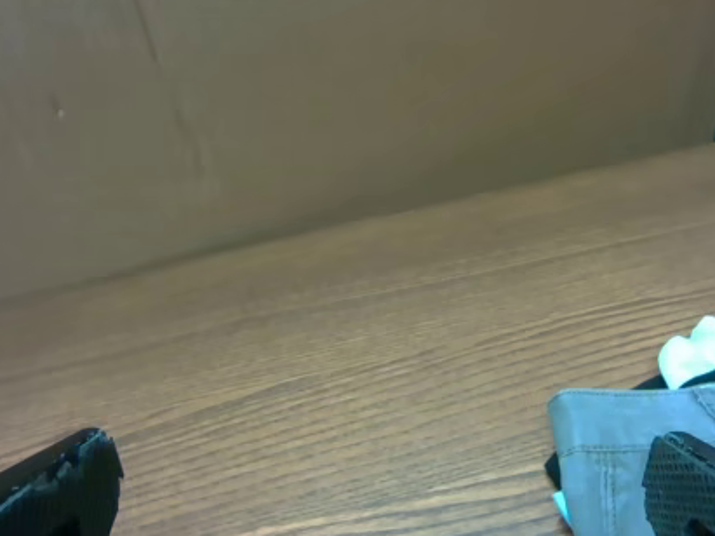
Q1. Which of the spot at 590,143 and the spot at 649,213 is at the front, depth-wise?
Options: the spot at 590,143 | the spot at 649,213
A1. the spot at 649,213

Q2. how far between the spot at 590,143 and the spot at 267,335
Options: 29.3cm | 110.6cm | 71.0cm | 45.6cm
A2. 45.6cm

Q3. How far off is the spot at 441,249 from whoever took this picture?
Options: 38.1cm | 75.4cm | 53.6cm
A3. 53.6cm

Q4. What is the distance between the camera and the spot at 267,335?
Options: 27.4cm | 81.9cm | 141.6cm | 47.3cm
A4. 47.3cm

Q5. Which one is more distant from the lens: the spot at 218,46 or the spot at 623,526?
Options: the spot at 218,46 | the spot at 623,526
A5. the spot at 218,46

